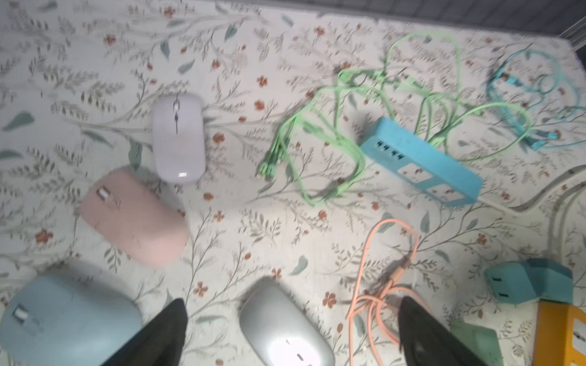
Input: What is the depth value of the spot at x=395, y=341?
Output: Roughly 26.1 cm from the viewpoint.
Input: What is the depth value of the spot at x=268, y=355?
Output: Roughly 21.6 cm from the viewpoint.
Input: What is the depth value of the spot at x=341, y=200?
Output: Roughly 30.1 cm from the viewpoint.
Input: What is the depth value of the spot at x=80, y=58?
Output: Roughly 28.8 cm from the viewpoint.
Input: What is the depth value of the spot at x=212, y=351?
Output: Roughly 22.8 cm from the viewpoint.
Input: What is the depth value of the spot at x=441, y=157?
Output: Roughly 28.9 cm from the viewpoint.
